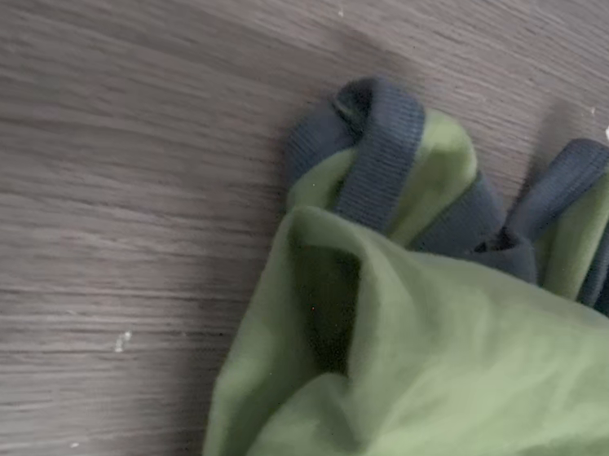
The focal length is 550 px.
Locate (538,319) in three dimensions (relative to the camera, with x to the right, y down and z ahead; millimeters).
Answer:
(62, 24, 158)

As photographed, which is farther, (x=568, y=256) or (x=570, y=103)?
(x=570, y=103)

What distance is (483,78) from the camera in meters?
0.242

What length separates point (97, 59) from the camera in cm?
13.8

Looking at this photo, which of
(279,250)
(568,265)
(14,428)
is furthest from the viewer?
(568,265)

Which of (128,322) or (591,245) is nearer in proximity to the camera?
(128,322)

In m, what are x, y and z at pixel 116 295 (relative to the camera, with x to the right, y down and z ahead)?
(-0.051, 0.017, 0.140)

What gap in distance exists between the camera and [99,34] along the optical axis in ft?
0.454

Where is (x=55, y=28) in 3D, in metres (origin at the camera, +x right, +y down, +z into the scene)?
(-0.061, -0.045, 0.131)

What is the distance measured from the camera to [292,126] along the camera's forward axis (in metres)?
0.179

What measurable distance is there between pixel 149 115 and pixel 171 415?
7.9cm

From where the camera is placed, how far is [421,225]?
190 millimetres

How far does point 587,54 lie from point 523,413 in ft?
0.640

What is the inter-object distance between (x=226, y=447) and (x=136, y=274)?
49 millimetres

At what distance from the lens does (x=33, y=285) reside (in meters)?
0.126

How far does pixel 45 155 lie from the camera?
0.423 feet

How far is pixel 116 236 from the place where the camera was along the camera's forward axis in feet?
0.461

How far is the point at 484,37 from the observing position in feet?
0.794

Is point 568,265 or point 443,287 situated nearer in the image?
point 443,287

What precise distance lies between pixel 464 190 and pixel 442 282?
60 mm

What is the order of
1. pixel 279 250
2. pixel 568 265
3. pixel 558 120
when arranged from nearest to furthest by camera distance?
pixel 279 250 < pixel 568 265 < pixel 558 120

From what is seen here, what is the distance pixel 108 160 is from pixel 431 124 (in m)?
0.102

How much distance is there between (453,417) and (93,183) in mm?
109
